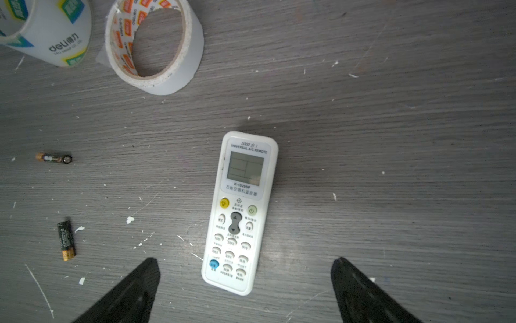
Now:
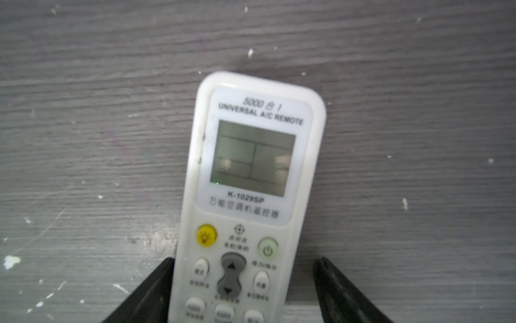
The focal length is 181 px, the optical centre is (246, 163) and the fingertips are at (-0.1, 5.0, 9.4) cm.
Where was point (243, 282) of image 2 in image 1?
[240, 226]
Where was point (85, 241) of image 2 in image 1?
[165, 210]
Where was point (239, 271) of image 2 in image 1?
[239, 221]
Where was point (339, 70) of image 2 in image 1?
[293, 125]
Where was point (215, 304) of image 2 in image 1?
[227, 238]
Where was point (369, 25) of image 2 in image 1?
[307, 103]
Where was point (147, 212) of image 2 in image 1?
[196, 196]
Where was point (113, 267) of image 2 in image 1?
[178, 225]
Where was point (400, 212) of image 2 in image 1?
[332, 201]
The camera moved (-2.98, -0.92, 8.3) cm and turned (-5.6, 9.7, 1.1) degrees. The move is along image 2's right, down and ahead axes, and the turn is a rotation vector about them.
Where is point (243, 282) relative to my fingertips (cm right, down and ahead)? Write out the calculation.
Same point in image 1: (240, 226)
Lens distortion: small
Corrected for the turn = (240, 226) rotated by (5.6, -9.7, -1.1) degrees = (211, 208)
Parallax in y = 208 - 282 = -74 px
Pixels from centre = 208 - 163 = 45 px
Depth = (focal length × move down - pixels from centre × move ahead) / parallax = (181 × (-0.92) - 45 × 8.3) / (-74) = (-166.52 - 373.5) / (-74) = -540.02 / (-74) = 7.3 cm
Right of the camera ≈ -0.1 cm
Down from the camera ≈ 4.5 cm
Offset = (right, down, depth) - fingertips = (-0.1, 4.5, 7.3) - (-0.1, 5.0, 9.4) = (0.0, -0.5, -2.1) cm
Between the fingers? maybe
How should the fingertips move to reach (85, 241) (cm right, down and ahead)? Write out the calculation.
Same point in image 1: (165, 210)
Lens distortion: small
Corrected for the turn = (165, 210) rotated by (5.6, -9.7, -1.1) degrees = (128, 197)
Parallax in y = 197 - 241 = -44 px
Pixels from centre = 197 - 163 = 34 px
Depth = (focal length × move down - pixels from centre × move ahead) / parallax = (181 × (-0.92) - 34 × 8.3) / (-44) = (-166.52 - 282.2) / (-44) = -448.72 / (-44) = 10.2 cm
Right of the camera ≈ -9.1 cm
Down from the camera ≈ 4.1 cm
Offset = (right, down, depth) - fingertips = (-9.1, 4.1, 10.2) - (-0.1, 5.0, 9.4) = (-9.0, -0.9, 0.8) cm
Between the fingers? no
